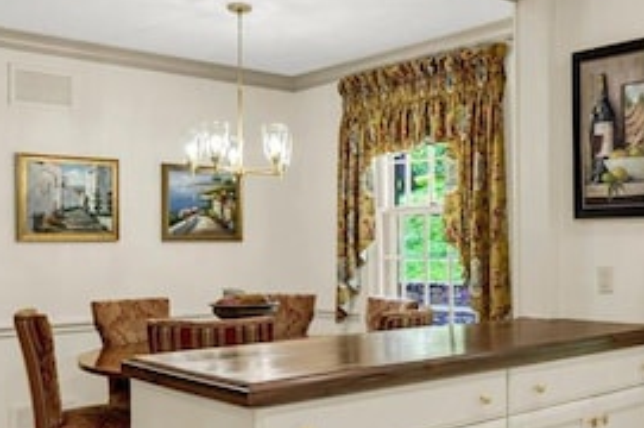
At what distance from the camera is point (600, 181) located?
11.2ft

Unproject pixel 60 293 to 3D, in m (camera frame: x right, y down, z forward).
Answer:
(-1.61, 0.49, 5.19)

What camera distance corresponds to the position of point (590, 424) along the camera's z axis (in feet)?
9.43

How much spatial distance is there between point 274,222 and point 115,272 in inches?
51.8

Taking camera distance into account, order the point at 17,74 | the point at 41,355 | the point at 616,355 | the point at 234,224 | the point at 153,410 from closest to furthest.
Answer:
the point at 153,410 → the point at 616,355 → the point at 41,355 → the point at 17,74 → the point at 234,224

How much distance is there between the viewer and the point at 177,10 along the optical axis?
14.9 feet

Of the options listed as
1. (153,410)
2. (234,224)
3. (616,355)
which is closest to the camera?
(153,410)

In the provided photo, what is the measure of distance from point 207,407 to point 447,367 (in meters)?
0.72

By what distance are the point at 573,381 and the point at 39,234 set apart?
3486 millimetres

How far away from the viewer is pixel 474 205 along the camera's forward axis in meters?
4.68

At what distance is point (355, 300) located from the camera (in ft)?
18.4

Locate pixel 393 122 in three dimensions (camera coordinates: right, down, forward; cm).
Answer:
(47, -60, 528)

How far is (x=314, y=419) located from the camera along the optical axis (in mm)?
2119

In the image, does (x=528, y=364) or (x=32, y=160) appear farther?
(x=32, y=160)

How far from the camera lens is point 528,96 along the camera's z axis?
361 cm

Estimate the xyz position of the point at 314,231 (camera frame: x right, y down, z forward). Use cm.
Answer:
(-4, 13, 608)

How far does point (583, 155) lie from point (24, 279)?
11.1 feet

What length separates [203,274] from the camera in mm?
5837

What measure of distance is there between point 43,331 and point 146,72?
7.60 feet

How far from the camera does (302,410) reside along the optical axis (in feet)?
6.87

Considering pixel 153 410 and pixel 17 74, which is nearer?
pixel 153 410

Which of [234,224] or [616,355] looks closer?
[616,355]

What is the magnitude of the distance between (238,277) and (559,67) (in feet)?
10.4
